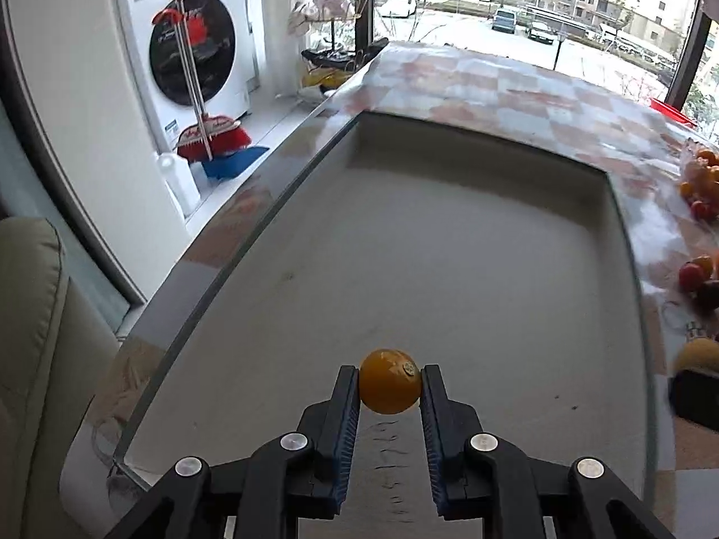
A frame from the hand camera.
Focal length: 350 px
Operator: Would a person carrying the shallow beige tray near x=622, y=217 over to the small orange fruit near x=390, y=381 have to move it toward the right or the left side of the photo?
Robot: left
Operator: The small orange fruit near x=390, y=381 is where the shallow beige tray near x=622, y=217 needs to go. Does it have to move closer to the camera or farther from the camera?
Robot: closer
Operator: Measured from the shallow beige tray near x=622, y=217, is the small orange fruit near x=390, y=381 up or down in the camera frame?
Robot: down
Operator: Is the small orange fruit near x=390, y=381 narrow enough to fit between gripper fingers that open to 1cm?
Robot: no
